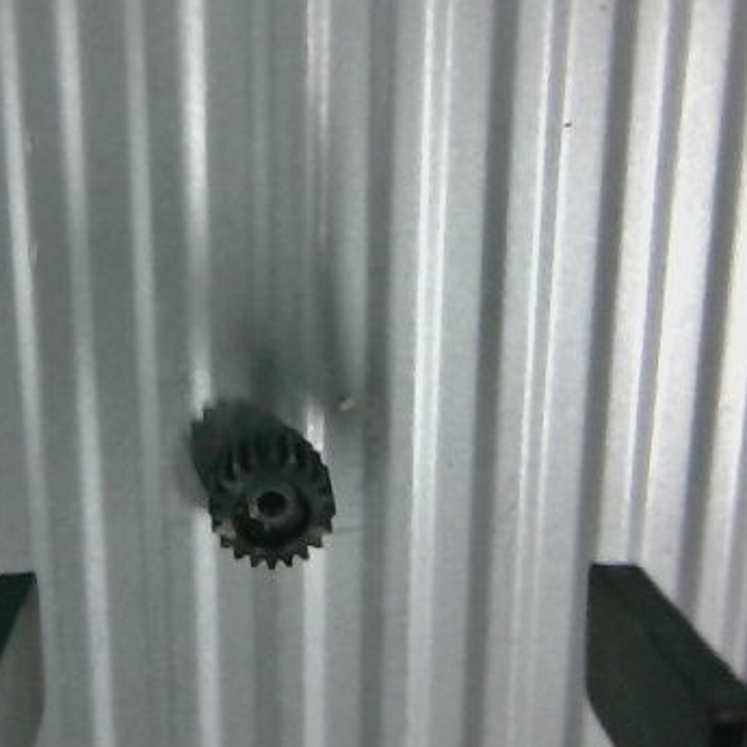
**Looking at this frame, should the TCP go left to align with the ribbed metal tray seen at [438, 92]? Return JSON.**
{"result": false}

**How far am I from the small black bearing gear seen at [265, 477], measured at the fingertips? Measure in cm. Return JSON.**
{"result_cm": 2}

